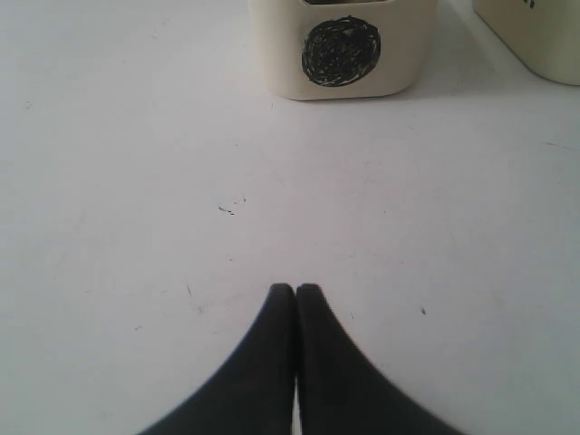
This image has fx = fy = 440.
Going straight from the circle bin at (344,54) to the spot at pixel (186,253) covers 218mm.
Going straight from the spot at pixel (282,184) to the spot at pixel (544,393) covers 208mm.
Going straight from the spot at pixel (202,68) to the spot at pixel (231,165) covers 174mm.
